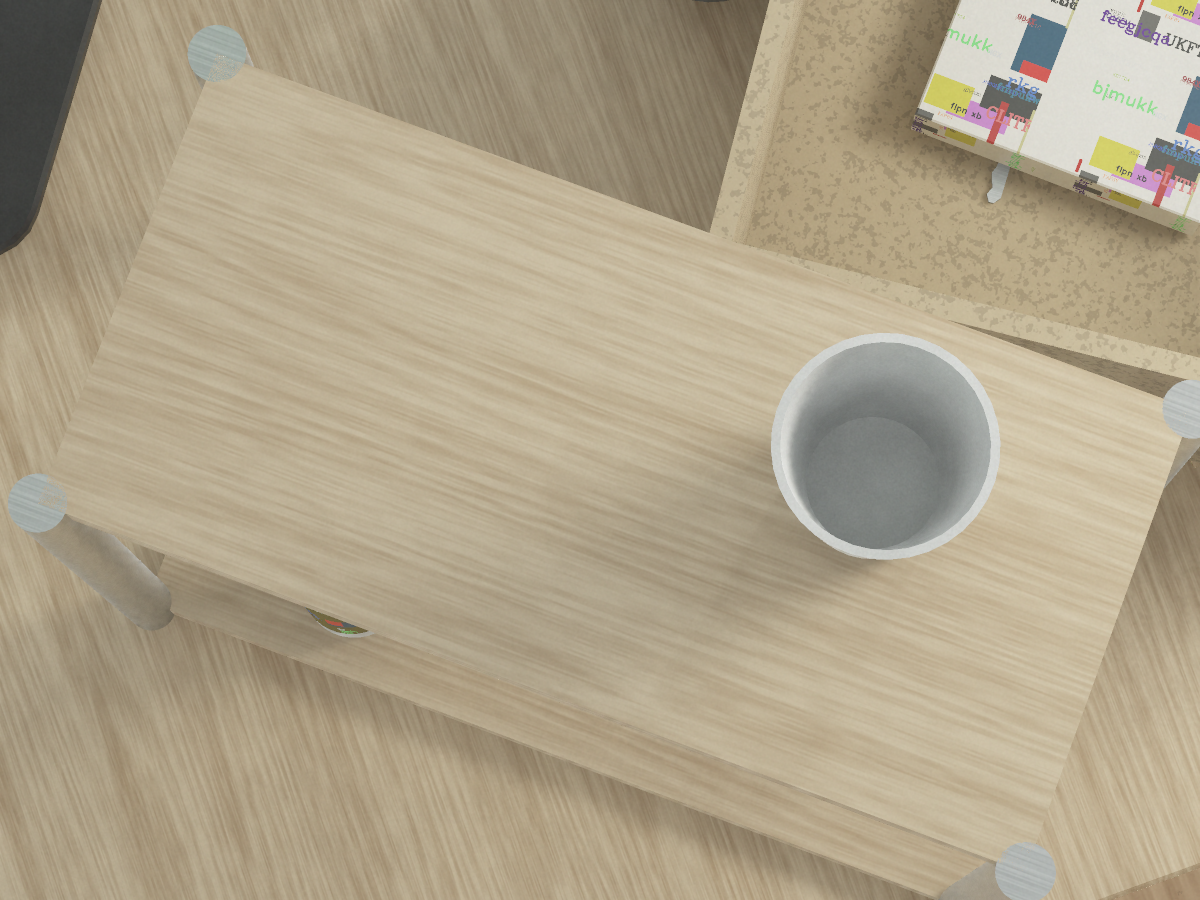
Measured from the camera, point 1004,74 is 170 cm away.
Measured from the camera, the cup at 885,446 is 139 cm away.
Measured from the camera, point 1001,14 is 170 cm away.
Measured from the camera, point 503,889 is 168 cm away.
